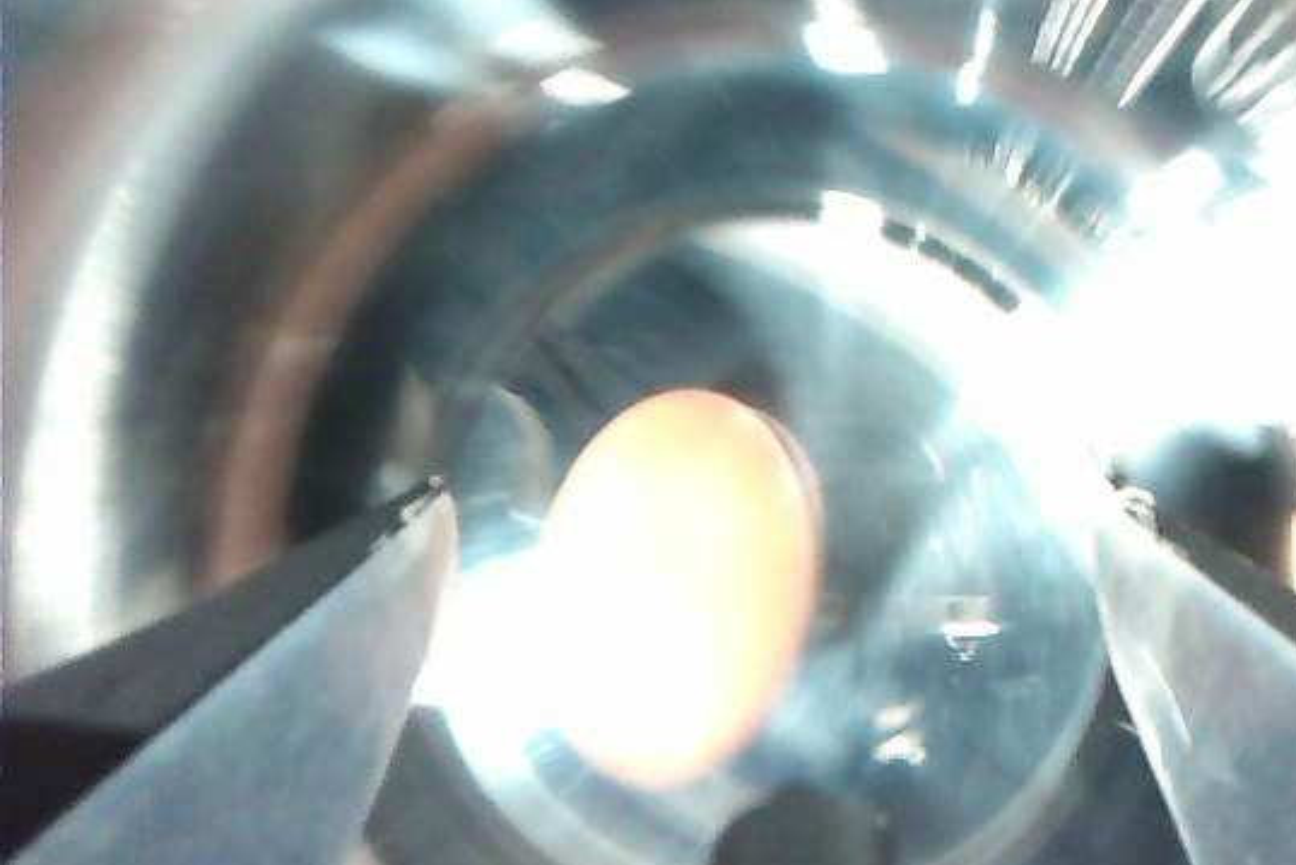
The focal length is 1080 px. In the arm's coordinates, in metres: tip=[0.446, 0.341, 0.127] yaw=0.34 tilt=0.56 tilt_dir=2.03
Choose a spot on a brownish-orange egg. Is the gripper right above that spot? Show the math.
Brownish-orange egg: at (682, 521)
Spot straight below the gripper: (814, 507)
Gap right in the image ≈ -0.027 m
Gap up in the image ≈ -0.003 m
Image right, in the arm's axes = (cos(yaw), sin(yaw)) = (cos(0.34), sin(0.34)) = (0.943, 0.333)
Image up, in the arm's axes = (-sin(yaw), cos(yaw)) = (-0.333, 0.943)
Move = gap right × image right + gap up × image up = -0.027 × (0.943, 0.333) + (-0.003) × (-0.333, 0.943) = (-0.024, -0.012) m
New position = tip + move = (0.446, 0.341) + (-0.024, -0.012) = (0.422, 0.329) m
Distance to move = √((-0.024)² + (-0.012)²) = 0.027 m
Lined up (within 0.02 m)? 0.027 ≥ 0.02, so no
